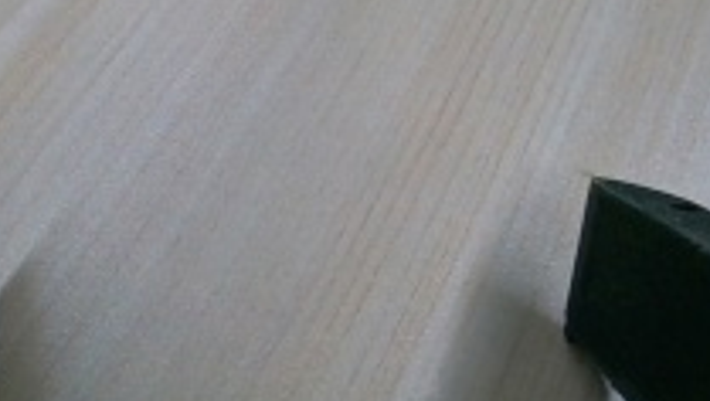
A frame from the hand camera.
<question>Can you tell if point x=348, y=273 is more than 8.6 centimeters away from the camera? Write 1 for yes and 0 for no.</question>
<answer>1</answer>
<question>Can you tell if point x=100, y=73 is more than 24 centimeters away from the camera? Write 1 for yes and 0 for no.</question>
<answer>0</answer>
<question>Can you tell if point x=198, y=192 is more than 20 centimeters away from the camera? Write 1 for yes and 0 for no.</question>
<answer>0</answer>
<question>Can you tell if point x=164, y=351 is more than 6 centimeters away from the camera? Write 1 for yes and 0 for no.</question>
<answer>1</answer>
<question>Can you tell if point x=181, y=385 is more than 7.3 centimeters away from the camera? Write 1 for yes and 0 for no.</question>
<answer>1</answer>
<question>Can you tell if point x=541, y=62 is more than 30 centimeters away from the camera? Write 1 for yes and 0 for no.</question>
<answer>0</answer>
